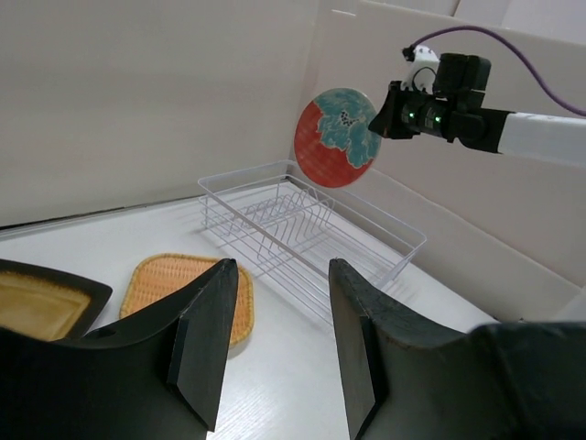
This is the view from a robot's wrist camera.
Prompt: What's the range from the camera to pixel (x=265, y=214), in cm?
Response: about 89.2 cm

Prompt: pixel (x=214, y=126) further than 50 cm from cam
Reply YES or NO.
Response: YES

Prompt: What's the camera's distance to pixel (x=368, y=50), in cm?
Response: about 86.8 cm

Prompt: Please report the distance between the lens and pixel (x=334, y=370). Report lengths in cm.
Response: about 55.5 cm

Prompt: closer to camera: pixel (x=90, y=210) or pixel (x=179, y=169)?
Response: pixel (x=90, y=210)

Prompt: For this image, determine the depth of pixel (x=437, y=126). Report lengths in cm.
Response: about 53.9 cm

